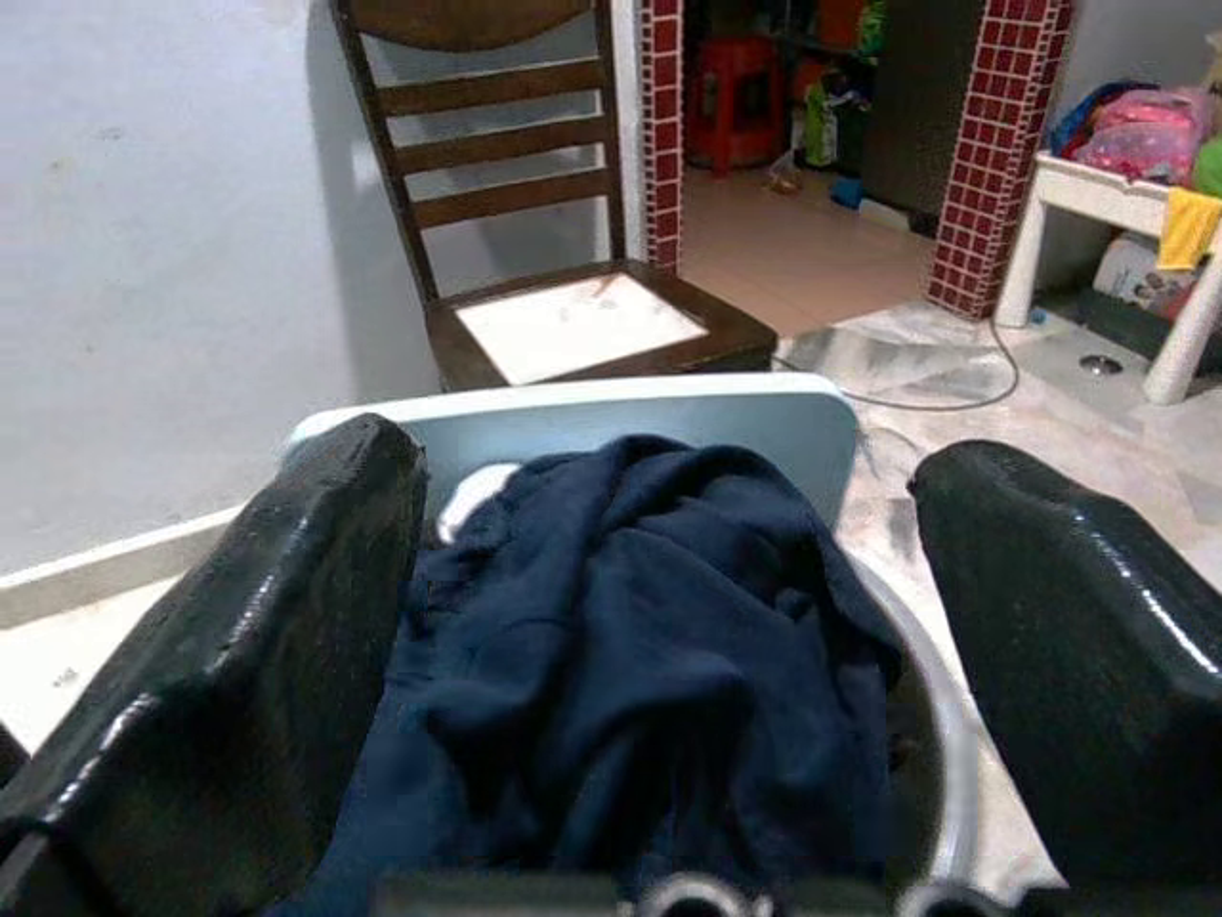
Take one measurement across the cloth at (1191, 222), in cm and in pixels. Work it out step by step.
Actual size ≈ 14.4 cm
Edges: (1183, 270), (1197, 193)
Size in the image = √((1197 − 1183)² + (270 − 193)²) = 78 px
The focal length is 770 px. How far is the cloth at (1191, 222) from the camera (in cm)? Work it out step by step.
Distance from the camera = focal length × actual size / size in the image = 770 × 14.4 / 78 = 142.2 cm
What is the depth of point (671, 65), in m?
1.300
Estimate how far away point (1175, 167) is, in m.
1.512
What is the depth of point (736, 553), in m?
0.320
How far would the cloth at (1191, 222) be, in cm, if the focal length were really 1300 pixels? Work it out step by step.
Distance from the camera = focal length × actual size / size in the image = 1300 × 14.4 / 78 = 240.0 cm
